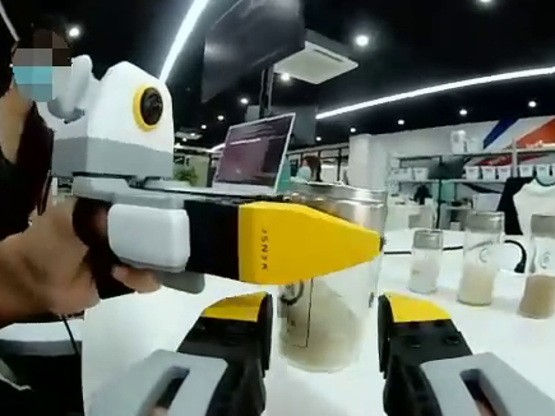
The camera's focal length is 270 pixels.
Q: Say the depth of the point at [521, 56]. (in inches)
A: It's roughly 84 in from the lens.
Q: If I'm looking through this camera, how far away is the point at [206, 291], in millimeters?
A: Its depth is about 344 mm.
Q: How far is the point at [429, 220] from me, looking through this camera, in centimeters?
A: It's 381 cm away.
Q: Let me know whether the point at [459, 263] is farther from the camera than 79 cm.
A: No.
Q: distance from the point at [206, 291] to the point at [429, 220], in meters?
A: I get 4.27 m.
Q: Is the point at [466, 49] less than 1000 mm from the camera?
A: No.
